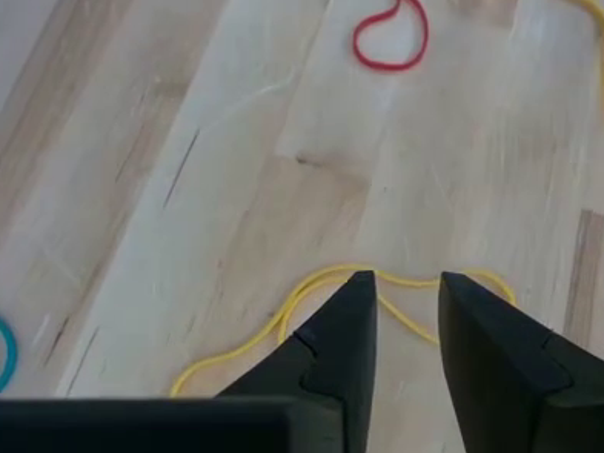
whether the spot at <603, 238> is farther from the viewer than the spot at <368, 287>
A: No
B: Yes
B: Yes
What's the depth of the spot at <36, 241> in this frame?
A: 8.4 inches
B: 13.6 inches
A: 8.4 inches
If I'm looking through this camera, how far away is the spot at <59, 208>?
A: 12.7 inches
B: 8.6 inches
B: 8.6 inches
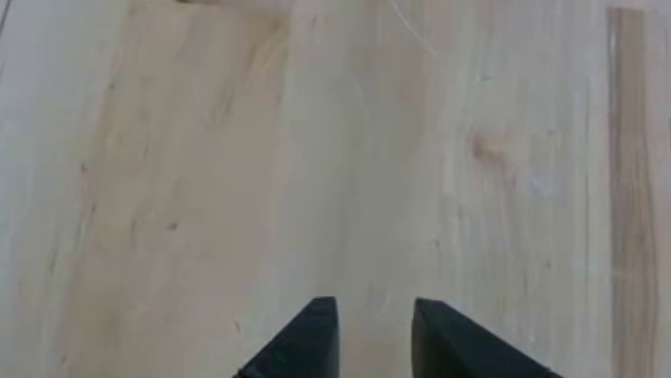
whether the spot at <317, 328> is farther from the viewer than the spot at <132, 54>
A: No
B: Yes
A: No
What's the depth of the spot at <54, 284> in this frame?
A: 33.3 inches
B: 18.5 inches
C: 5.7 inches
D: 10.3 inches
C: 5.7 inches
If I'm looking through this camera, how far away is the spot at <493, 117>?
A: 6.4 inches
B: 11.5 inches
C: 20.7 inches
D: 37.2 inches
A: 6.4 inches
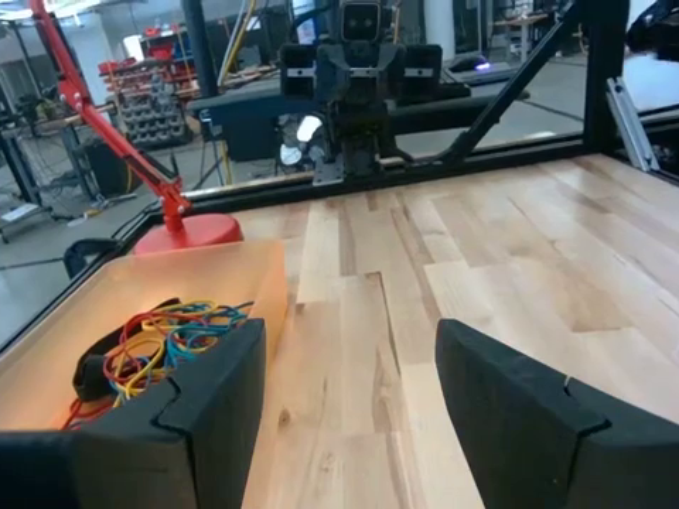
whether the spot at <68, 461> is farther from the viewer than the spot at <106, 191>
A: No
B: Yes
A: No
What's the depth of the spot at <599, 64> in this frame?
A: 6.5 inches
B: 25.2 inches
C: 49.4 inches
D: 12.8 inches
B: 25.2 inches
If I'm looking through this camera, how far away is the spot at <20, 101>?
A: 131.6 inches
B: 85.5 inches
A: 131.6 inches
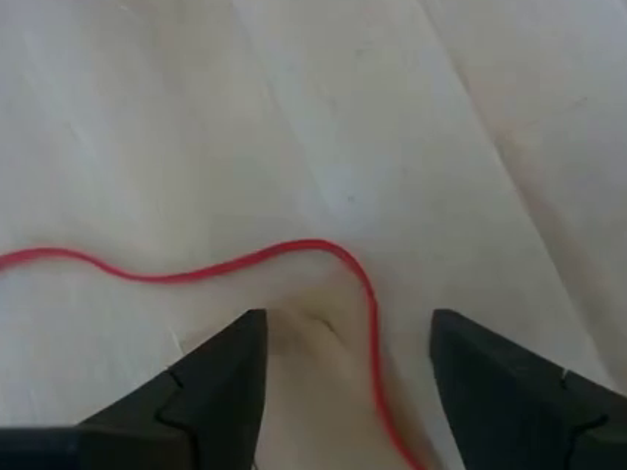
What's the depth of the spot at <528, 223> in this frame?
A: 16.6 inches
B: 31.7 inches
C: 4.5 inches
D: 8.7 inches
C: 4.5 inches
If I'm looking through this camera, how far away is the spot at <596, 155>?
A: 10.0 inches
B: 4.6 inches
B: 4.6 inches
